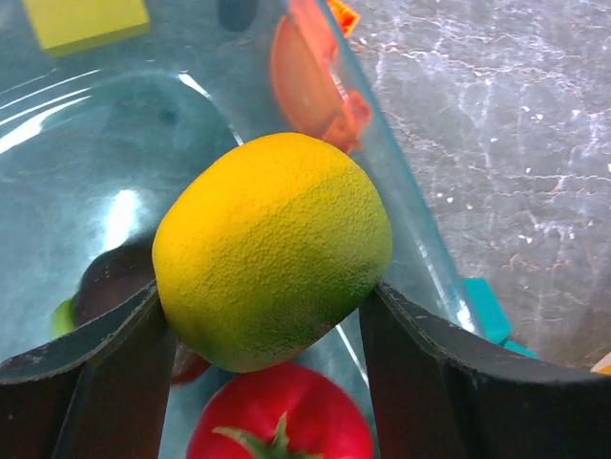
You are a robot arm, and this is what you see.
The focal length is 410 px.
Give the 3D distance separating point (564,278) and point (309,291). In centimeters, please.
23.0
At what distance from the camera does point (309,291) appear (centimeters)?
11.0
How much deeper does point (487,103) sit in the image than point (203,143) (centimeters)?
4.0
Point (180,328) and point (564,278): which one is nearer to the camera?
point (180,328)
